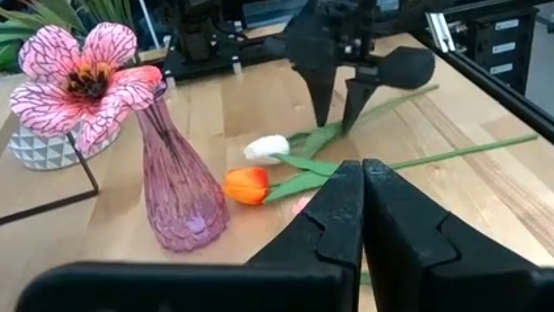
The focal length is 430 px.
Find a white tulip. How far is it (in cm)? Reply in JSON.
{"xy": [273, 144], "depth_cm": 44.0}
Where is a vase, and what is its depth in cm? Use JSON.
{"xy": [182, 190], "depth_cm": 35.4}
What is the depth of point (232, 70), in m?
0.701
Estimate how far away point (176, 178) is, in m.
0.349
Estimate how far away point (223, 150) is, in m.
0.504
